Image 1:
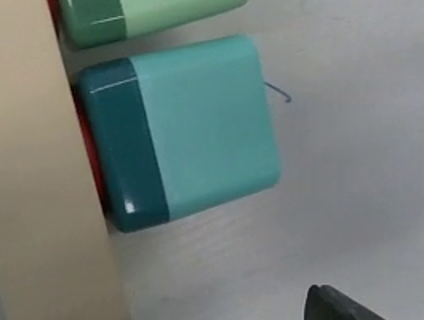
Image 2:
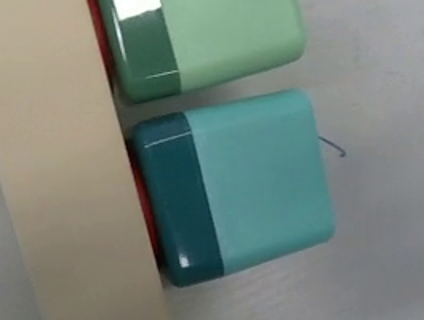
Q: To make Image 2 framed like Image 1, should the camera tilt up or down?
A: down
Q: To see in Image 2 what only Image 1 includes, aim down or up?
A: down
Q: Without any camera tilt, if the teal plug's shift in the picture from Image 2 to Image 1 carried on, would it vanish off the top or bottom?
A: top
